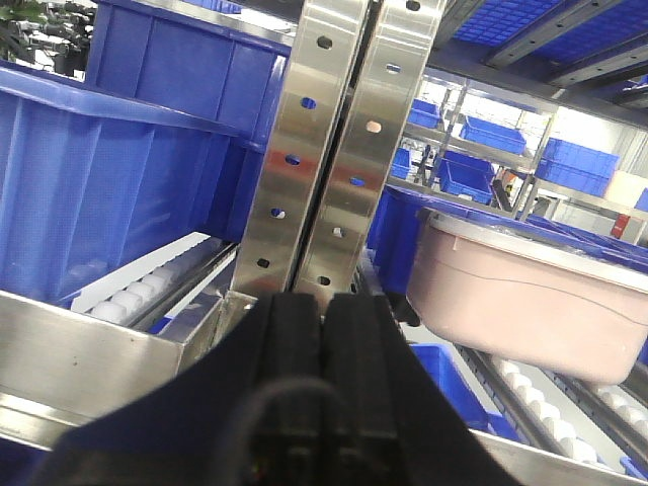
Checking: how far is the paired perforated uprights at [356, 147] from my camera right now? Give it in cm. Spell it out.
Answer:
Forty-four centimetres
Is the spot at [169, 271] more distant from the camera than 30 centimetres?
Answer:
Yes
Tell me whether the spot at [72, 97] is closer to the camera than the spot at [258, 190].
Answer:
Yes
